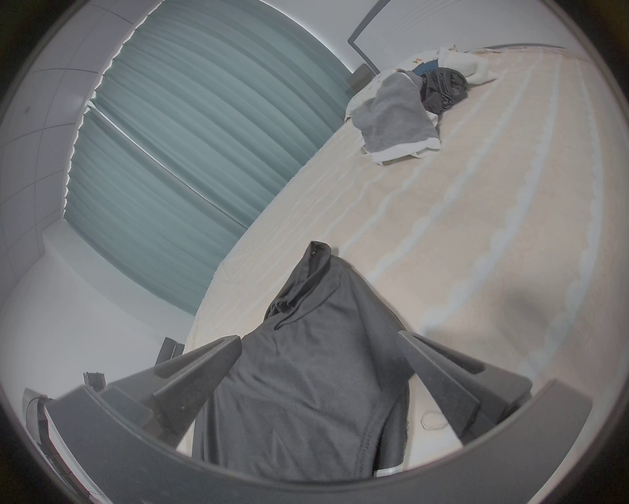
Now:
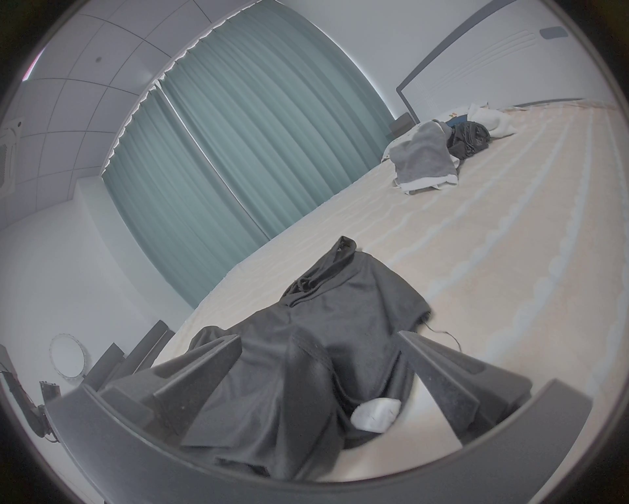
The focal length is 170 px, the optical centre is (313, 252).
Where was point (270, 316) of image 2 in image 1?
[258, 342]
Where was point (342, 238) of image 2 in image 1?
[313, 243]
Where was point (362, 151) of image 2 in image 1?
[323, 114]
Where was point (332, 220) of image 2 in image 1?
[302, 204]
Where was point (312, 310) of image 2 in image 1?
[297, 338]
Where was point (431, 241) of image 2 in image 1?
[420, 244]
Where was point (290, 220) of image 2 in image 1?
[263, 202]
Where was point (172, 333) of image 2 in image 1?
[182, 347]
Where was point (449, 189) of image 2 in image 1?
[432, 157]
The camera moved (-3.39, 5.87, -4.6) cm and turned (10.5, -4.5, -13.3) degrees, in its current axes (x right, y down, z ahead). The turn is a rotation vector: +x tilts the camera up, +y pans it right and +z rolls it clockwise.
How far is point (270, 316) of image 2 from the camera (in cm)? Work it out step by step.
Match in image 1: (258, 342)
Lens distortion: too large to triangulate
Depth by eye ≈ 27.6 cm
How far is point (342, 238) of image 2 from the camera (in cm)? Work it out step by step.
Match in image 1: (313, 243)
Lens distortion: small
With the camera's turn undone = (313, 243) rotated by (-10.5, 4.5, 13.3) degrees = (325, 276)
Shift in y = 276 - 238 = 38 px
Pixels from centre = 276 - 252 = 24 px
Depth = (focal length * move down - pixels from centre * move ahead) / shift = (170 * 5.87 - 24 * (-4.6)) / 38 = (997.9 - (-110.4)) / 38 = 1108.3 / 38 = 29.2 cm
